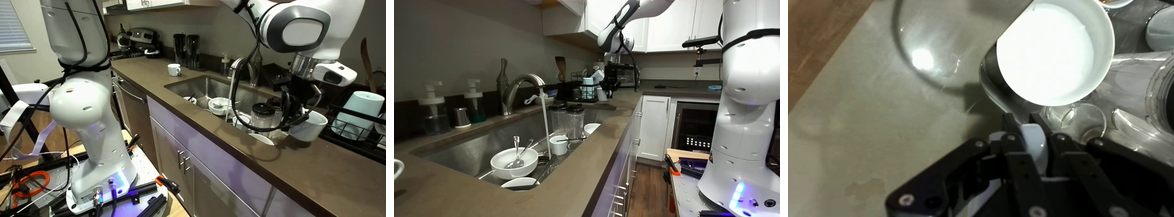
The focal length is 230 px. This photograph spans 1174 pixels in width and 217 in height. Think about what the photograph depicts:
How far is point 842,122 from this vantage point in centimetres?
21.1

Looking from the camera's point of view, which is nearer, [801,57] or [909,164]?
[909,164]

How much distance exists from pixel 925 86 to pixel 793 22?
1161 mm

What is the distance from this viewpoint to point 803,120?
0.208 meters

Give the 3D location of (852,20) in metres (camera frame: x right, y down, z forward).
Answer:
(-0.569, -0.391, 1.015)

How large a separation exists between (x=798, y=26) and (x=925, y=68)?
3.780ft

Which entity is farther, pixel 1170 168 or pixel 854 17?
pixel 854 17

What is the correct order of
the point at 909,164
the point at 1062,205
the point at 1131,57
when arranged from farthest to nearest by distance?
the point at 1131,57
the point at 909,164
the point at 1062,205

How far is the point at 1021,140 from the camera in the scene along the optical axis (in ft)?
0.419

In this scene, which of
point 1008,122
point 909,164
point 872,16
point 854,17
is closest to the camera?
point 1008,122

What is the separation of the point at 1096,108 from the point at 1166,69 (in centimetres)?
12.1

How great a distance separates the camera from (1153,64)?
0.837 feet

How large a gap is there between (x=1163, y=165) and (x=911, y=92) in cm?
18.3

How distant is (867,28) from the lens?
188 millimetres

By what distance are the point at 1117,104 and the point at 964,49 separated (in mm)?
258

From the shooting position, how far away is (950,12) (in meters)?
0.187

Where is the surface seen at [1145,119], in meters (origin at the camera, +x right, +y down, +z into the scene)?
(0.201, 0.014, 0.278)

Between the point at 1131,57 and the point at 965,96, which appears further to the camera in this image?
the point at 1131,57

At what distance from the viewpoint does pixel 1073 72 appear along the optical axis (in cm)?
33.4

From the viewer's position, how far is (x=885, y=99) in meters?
0.206

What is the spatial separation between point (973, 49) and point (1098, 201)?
6.10 inches

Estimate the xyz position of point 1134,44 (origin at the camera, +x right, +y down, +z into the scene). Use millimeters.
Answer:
(269, -112, 398)

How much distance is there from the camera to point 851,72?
0.197 meters
